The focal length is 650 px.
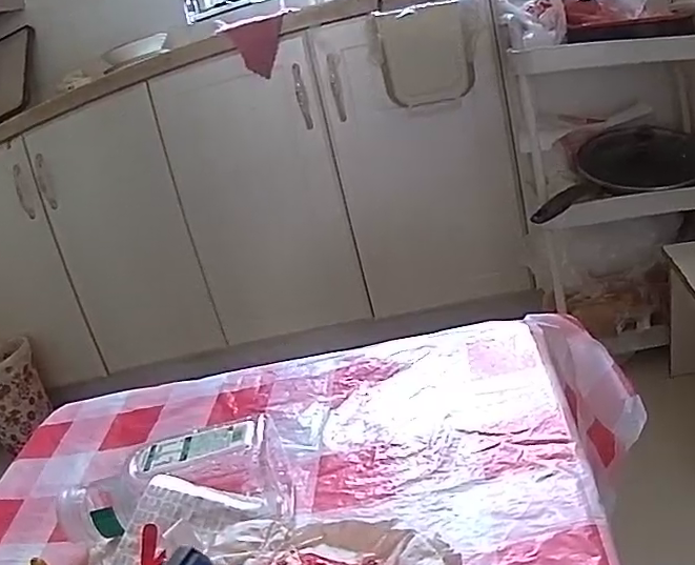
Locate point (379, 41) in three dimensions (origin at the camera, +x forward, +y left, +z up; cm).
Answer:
(114.4, -4.3, 44.7)

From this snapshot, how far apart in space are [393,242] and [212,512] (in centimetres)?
109.8

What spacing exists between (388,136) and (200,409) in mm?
893

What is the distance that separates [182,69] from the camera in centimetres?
132.8

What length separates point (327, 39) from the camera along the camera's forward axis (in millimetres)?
1260

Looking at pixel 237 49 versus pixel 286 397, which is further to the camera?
pixel 237 49

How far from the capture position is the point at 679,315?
1014 mm

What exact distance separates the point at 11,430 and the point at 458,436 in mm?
1474

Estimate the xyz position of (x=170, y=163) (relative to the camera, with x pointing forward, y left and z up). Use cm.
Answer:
(140.8, 40.2, 27.1)

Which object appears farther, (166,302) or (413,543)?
(166,302)

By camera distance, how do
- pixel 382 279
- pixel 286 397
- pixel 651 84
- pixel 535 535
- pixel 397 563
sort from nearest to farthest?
pixel 397 563 → pixel 535 535 → pixel 286 397 → pixel 651 84 → pixel 382 279

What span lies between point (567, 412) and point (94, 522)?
0.32 m

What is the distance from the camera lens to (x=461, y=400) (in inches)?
17.70

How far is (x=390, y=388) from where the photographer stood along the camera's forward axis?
1.610 feet

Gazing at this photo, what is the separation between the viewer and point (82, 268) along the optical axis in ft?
5.02

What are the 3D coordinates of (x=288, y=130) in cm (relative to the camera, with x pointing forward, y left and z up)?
(134.4, 13.1, 31.9)

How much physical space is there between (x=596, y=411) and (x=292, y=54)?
0.96 metres

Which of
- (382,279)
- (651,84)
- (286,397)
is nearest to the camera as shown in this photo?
(286,397)

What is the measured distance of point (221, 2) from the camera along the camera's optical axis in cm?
182.3

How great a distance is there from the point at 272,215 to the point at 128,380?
1.995 feet

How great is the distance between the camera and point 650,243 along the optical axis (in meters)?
1.11

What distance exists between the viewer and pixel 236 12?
5.893ft

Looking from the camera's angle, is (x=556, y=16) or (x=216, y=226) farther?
(x=216, y=226)
